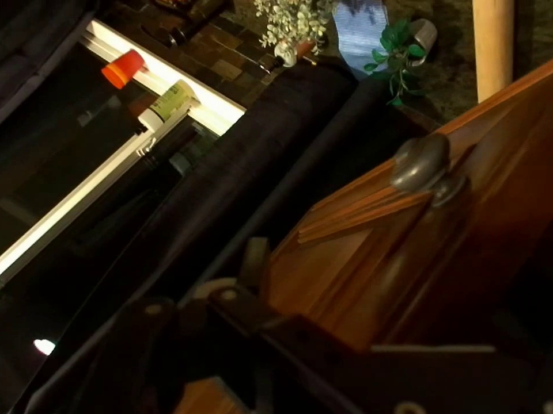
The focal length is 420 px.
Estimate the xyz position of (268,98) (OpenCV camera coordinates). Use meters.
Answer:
(-0.021, -0.291, 1.130)

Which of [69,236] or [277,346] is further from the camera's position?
[69,236]

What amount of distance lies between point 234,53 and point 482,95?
2.534ft

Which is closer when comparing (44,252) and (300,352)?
(300,352)

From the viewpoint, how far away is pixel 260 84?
124.0cm

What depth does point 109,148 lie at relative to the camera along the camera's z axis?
1.412 metres

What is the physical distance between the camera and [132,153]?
1334mm

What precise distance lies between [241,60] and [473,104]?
0.697m

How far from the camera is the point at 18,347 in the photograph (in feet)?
3.949

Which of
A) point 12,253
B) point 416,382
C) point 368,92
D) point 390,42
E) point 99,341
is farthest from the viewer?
point 12,253

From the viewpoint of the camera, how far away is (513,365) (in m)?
0.088

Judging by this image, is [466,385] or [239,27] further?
[239,27]

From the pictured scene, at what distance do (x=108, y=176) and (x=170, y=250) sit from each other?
0.456 meters

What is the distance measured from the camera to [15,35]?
1.509 metres

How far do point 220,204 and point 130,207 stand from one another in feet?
1.567

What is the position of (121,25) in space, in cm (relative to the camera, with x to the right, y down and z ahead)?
(-52.8, -62.6, 148.6)

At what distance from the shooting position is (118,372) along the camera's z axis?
0.087 m

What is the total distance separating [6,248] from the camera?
51.59 inches

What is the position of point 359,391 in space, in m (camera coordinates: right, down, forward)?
(0.014, 0.032, 0.072)

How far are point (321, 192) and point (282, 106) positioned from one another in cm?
25.3

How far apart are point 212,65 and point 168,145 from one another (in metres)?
0.301

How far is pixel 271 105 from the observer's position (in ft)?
3.647

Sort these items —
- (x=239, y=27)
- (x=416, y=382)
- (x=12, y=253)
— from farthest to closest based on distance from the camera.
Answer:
1. (x=239, y=27)
2. (x=12, y=253)
3. (x=416, y=382)
